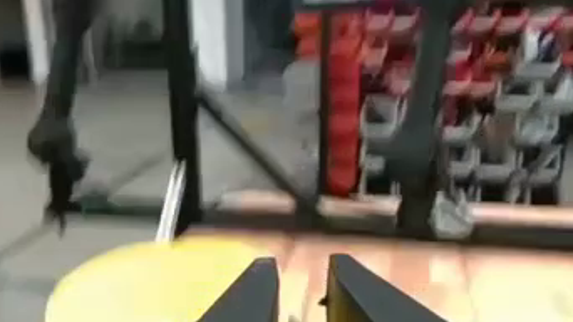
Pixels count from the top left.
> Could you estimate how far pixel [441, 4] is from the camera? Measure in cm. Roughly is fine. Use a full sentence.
From the viewpoint of this photo, pixel [441, 4] is 76 centimeters away.
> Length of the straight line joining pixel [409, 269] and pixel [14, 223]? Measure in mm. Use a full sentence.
The direct distance between pixel [409, 269] and pixel [14, 223] works out to 3197 millimeters.
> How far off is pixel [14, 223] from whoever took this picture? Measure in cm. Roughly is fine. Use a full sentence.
The depth of pixel [14, 223] is 330 centimeters.
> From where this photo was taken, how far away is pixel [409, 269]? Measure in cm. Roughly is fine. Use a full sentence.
The distance from the camera to pixel [409, 269] is 76 centimeters.
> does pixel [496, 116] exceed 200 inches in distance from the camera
no
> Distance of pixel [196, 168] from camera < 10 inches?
no
